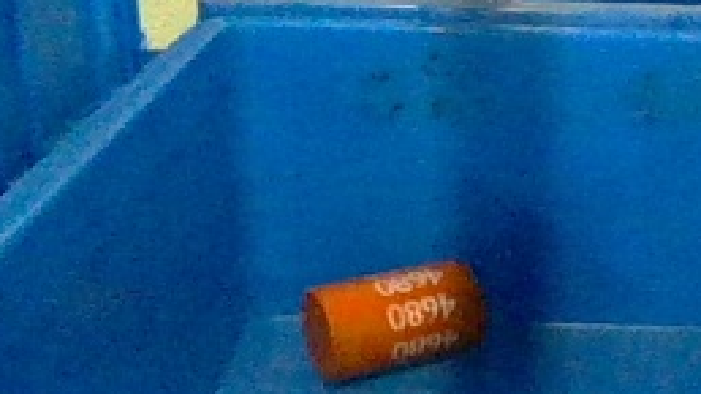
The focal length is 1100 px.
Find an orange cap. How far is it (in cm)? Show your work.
Position in the image: (395, 319)
Edges: (308, 340), (482, 298)
Span in pixels = √((482 - 308)² + (340 - 298)²) = 179 px
True span ≈ 8.6 cm
Distance from the camera = focal length × true span / span in pixels = 1100 × 8.6 / 179 = 52.8 cm
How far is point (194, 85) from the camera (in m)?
0.459
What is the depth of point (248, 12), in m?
0.523
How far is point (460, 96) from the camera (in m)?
0.523
